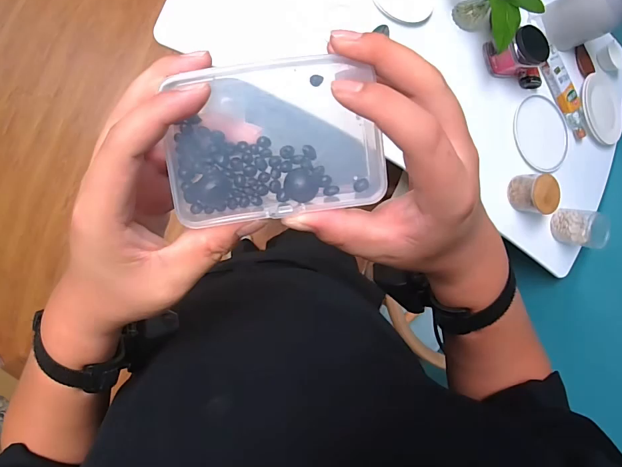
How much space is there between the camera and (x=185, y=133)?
197 mm

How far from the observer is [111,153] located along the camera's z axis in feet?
0.51

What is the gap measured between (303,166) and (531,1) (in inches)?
31.32

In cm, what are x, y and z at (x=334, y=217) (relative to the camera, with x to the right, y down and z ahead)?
(1.2, -0.8, 20.5)

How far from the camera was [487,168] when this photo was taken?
0.88 metres

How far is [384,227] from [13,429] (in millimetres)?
343

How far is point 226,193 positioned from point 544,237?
98.6 centimetres

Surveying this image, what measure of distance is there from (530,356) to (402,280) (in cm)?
15.4

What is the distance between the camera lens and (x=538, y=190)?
2.651 ft

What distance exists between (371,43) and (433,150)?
0.182 ft

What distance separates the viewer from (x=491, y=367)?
1.017 ft

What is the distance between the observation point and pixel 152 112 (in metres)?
0.16

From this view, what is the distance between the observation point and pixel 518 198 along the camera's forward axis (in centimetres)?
89.1

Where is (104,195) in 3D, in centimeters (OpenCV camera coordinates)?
(-9.0, -1.8, 16.3)

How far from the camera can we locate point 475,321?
0.957ft

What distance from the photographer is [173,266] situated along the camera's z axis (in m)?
0.20

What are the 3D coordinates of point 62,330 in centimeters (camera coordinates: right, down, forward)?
(-15.7, 6.2, 22.2)
